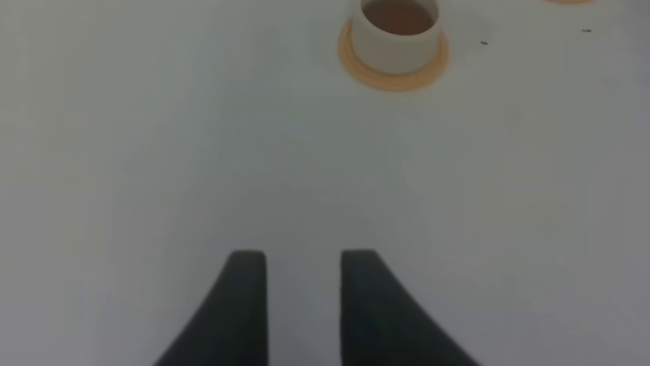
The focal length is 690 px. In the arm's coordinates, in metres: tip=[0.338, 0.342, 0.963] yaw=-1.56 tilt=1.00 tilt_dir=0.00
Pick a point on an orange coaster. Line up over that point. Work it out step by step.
Orange coaster: pixel (390, 82)
Spot straight below the gripper: below the picture
Gap right in the picture ≈ 0.056 m
Gap up in the picture ≈ 0.180 m
Picture right, in the arm's axes = (cos(yaw), sin(yaw)) = (cos(-1.56), sin(-1.56)) = (0.011, -1.000)
Picture up, in the arm's axes = (-sin(yaw), cos(yaw)) = (1.000, 0.011)
Move = gap right × picture right + gap up × picture up = 0.056 × (0.011, -1.000) + 0.180 × (1.000, 0.011) = (0.181, -0.054) m
New position = tip + move = (0.338, 0.342) + (0.181, -0.054) = (0.519, 0.288) m
Distance to move = √(0.181² + (-0.054)²) = 0.189 m
Already lined up (within 0.02 m)? 0.189 ≥ 0.02, so no
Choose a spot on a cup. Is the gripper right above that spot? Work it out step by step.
Cup: pixel (387, 52)
Spot straight below the gripper: below the picture
Gap right in the picture ≈ 0.052 m
Gap up in the picture ≈ 0.185 m
Picture right, in the arm's axes = (cos(yaw), sin(yaw)) = (cos(-1.56), sin(-1.56)) = (0.011, -1.000)
Picture up, in the arm's axes = (-sin(yaw), cos(yaw)) = (1.000, 0.011)
Move = gap right × picture right + gap up × picture up = 0.052 × (0.011, -1.000) + 0.185 × (1.000, 0.011) = (0.186, -0.050) m
New position = tip + move = (0.338, 0.342) + (0.186, -0.050) = (0.524, 0.292) m
Distance to move = √(0.186² + (-0.050)²) = 0.193 m
Lined up (within 0.02 m)? 0.193 ≥ 0.02, so no
